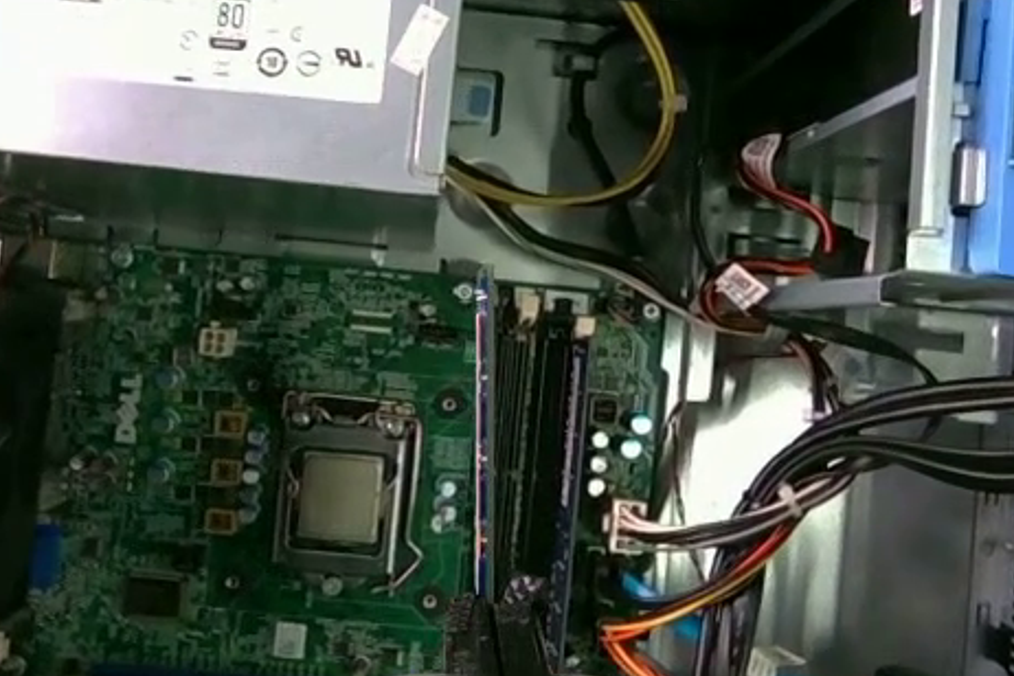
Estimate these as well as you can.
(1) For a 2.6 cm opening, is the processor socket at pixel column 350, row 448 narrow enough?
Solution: No
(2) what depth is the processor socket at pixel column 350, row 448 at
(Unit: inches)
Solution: Its depth is about 12.8 in.
